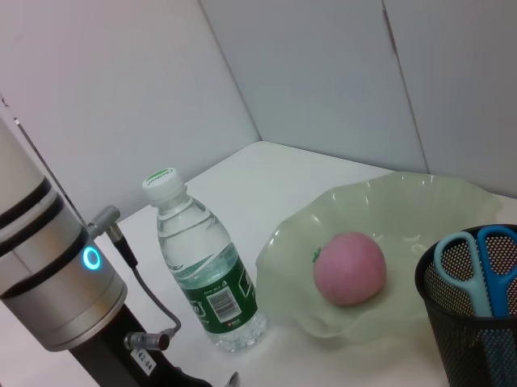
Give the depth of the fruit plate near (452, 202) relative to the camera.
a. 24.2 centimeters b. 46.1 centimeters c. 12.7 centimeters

b.

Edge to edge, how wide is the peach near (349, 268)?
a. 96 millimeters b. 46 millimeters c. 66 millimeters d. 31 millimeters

c.

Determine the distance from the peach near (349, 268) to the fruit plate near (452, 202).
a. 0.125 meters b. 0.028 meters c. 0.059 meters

a.

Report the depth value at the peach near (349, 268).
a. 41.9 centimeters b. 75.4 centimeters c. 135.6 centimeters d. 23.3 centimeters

a.

